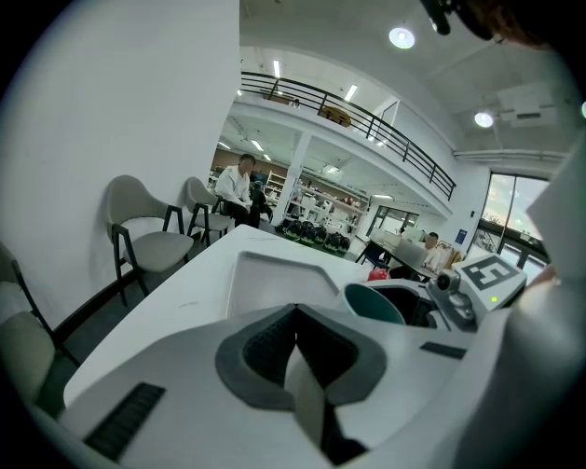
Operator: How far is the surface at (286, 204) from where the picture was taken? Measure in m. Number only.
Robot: 3.24
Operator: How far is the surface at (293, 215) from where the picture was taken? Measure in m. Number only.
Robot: 3.44
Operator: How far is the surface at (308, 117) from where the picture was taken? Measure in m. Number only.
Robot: 2.52
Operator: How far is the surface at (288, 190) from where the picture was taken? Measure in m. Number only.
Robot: 3.11
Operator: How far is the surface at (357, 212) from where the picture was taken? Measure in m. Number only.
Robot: 3.52
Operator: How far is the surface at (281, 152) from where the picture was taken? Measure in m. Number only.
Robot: 4.81
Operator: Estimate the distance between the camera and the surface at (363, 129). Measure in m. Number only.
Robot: 2.95
